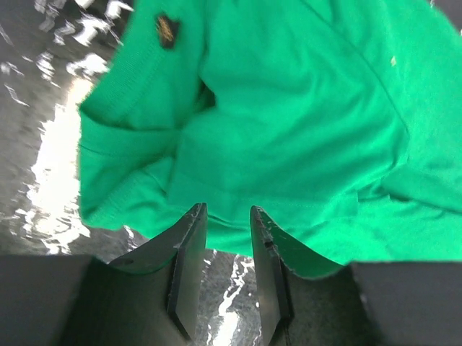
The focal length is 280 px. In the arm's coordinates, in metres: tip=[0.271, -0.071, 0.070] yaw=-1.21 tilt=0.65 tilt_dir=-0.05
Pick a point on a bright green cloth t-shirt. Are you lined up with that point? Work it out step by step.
Bright green cloth t-shirt: at (312, 111)
Going straight down, the gripper lands at: (213, 191)
Offset right in the picture ≈ 0.076 m
Offset up in the picture ≈ 0.049 m
Picture right, in the arm's axes = (cos(yaw), sin(yaw)) = (cos(-1.21), sin(-1.21)) = (0.353, -0.936)
Picture up, in the arm's axes = (-sin(yaw), cos(yaw)) = (0.936, 0.353)
Move = offset right · picture right + offset up · picture up = 0.076 · (0.353, -0.936) + 0.049 · (0.936, 0.353) = (0.073, -0.054) m
New position = tip + move = (0.271, -0.071) + (0.073, -0.054) = (0.344, -0.125) m
Length of the move = √(0.073² + (-0.054)²) = 0.091 m
Lined up (within 0.02 m)? 0.091 ≥ 0.02, so no
